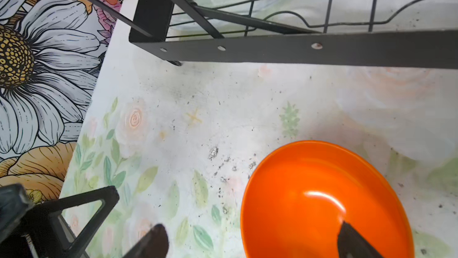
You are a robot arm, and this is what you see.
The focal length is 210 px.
Measure the gap from the fingertips to the orange bowl seen at (323, 209). Answer in cm.
11.2 cm
